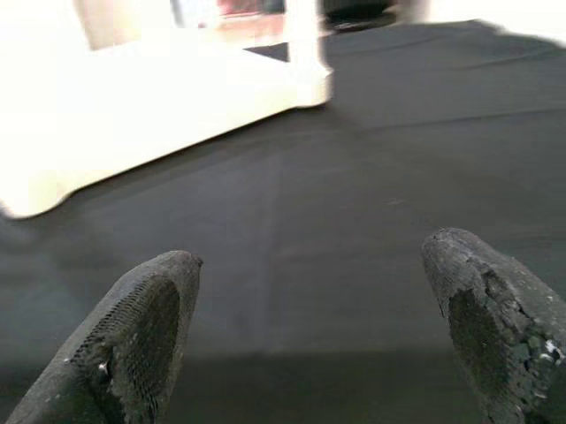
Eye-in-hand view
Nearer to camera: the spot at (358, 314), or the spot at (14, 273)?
The spot at (358, 314).
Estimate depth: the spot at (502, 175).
299 mm.
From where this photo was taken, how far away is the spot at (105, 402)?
61 mm.
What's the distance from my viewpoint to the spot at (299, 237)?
263 mm.
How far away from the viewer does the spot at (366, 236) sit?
256 mm.
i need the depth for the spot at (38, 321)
221 mm.
